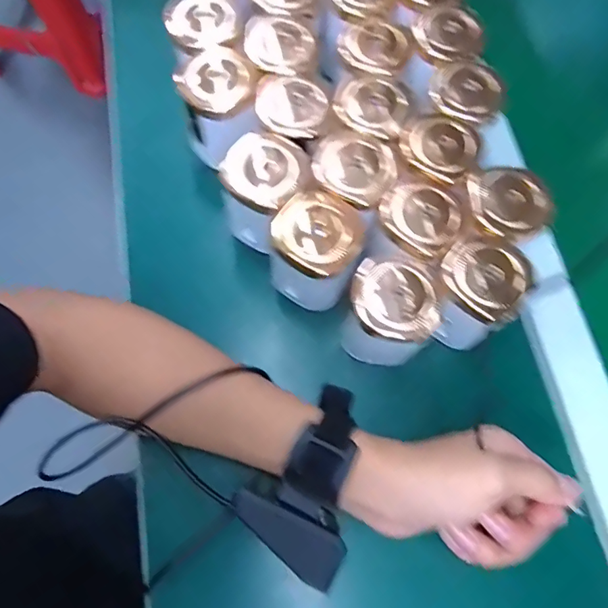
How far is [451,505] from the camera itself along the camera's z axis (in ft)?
0.834

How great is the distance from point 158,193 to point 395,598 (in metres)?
0.381

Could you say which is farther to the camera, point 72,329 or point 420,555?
point 420,555

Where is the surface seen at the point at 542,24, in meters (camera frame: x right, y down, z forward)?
(0.405, -0.476, 0.809)

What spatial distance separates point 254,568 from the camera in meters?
0.375

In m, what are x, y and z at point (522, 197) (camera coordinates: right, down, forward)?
(0.146, -0.072, 0.319)

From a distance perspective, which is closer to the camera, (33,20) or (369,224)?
(369,224)

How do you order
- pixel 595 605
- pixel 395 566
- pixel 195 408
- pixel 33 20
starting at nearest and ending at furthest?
1. pixel 195 408
2. pixel 595 605
3. pixel 395 566
4. pixel 33 20

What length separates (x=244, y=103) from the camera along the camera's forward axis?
0.349 m

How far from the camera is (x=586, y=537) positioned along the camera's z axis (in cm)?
34.0

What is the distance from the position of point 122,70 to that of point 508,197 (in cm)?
33.6

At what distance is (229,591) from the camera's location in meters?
0.368

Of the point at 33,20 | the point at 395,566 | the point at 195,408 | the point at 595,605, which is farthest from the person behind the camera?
the point at 33,20

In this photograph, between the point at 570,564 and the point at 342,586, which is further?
the point at 342,586

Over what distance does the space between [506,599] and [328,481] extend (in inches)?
7.57

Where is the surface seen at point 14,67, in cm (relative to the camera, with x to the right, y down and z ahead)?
(-76.1, -62.1, 125.2)

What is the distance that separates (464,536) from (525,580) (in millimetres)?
129

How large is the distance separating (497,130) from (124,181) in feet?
1.054

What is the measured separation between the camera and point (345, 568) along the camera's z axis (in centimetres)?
38.2

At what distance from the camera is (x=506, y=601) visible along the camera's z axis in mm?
344

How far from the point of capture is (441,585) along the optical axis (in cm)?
36.4

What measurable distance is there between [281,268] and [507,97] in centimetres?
73.3

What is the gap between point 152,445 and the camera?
0.316 metres
